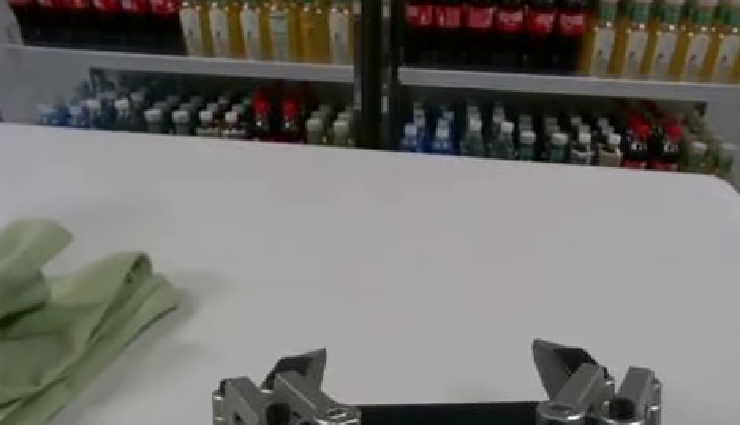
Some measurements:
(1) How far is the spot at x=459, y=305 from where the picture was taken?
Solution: ~38.5 cm
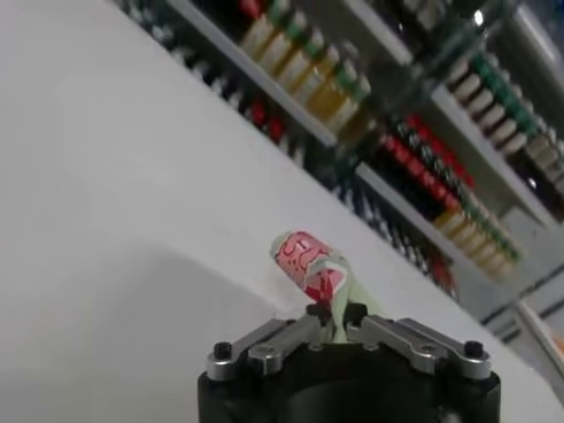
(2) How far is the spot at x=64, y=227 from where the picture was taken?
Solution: ~23.1 cm
